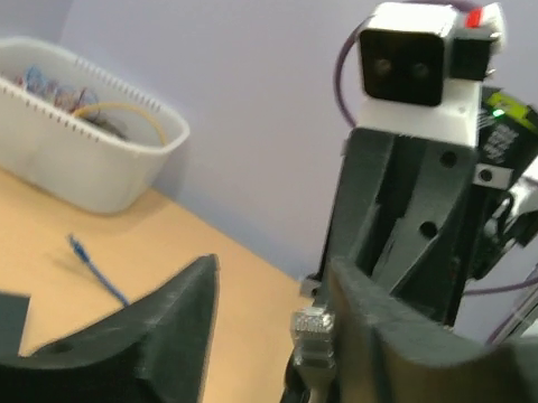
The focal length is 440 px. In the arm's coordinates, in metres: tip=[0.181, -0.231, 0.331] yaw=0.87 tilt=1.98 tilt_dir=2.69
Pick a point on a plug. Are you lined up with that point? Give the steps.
Plug: at (312, 334)
Where the gripper would land, going straight down: below the image
Error right in the image ≈ 0.018 m
Error up in the image ≈ -0.020 m (measured parallel to the ground, though from here the point appears above the landing spot)
Image right, in the arm's axes = (cos(yaw), sin(yaw)) = (cos(0.87), sin(0.87)) = (0.645, 0.764)
Image up, in the arm's axes = (-sin(yaw), cos(yaw)) = (-0.764, 0.645)
Move = error right × image right + error up × image up = 0.018 × (0.645, 0.764) + (-0.020) × (-0.764, 0.645) = (0.027, 0.001) m
New position = tip + move = (0.181, -0.231) + (0.027, 0.001) = (0.208, -0.230) m
Length of the move = √(0.027² + 0.001²) = 0.027 m
Lined up (within 0.02 m)? 0.027 ≥ 0.02, so no
